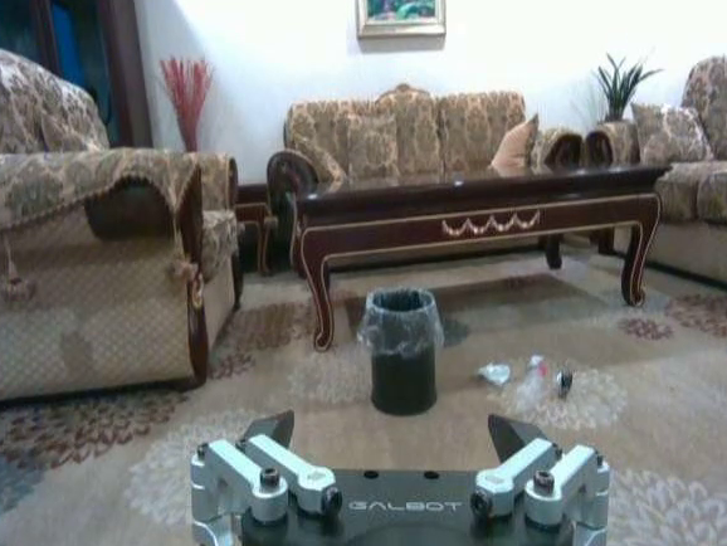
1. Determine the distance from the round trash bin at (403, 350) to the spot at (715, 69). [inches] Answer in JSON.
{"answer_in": 108}
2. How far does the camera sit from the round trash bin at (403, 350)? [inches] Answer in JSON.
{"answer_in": 48}
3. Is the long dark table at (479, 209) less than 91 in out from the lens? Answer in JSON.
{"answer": true}
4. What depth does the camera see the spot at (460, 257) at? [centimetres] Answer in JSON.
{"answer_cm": 289}
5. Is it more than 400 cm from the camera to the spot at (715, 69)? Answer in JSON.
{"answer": false}
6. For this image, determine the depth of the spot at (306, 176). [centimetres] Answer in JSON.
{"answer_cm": 272}
